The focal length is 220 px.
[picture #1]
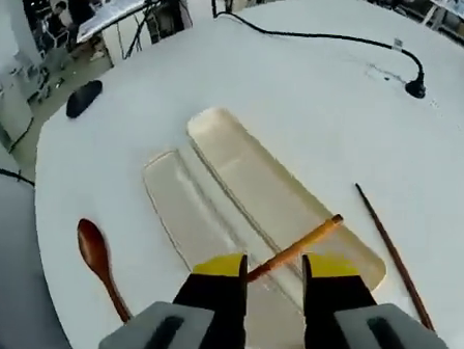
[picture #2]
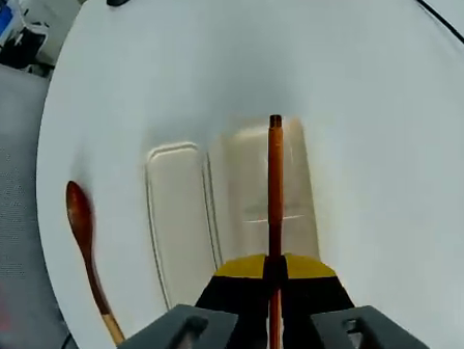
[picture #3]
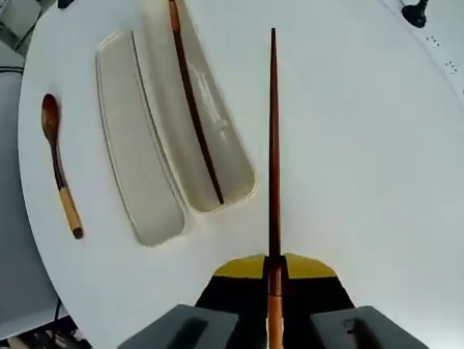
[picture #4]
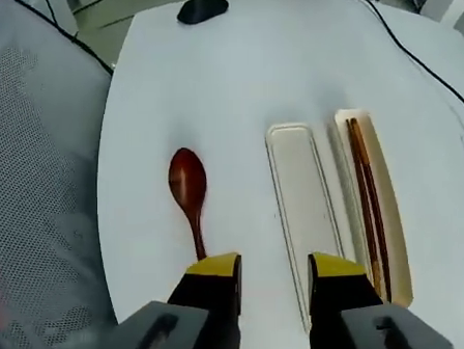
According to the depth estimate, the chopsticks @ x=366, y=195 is 8 inches from the camera.
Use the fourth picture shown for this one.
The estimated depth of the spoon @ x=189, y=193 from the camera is 8 inches.
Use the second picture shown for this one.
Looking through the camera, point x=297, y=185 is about 6 inches away.
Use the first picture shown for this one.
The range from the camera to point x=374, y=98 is 10 inches.
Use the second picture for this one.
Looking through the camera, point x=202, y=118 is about 7 inches away.
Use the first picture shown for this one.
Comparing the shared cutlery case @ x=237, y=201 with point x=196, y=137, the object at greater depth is point x=196, y=137.
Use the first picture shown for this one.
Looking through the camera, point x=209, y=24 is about 19 inches away.
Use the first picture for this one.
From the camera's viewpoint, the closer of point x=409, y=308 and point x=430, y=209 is point x=409, y=308.
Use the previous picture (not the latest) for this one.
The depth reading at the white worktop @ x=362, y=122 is 6 inches.
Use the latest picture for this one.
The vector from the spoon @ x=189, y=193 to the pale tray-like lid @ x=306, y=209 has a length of 5 inches.
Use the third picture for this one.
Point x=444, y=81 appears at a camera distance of 6 inches.
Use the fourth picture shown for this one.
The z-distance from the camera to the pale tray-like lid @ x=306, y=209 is 8 inches.
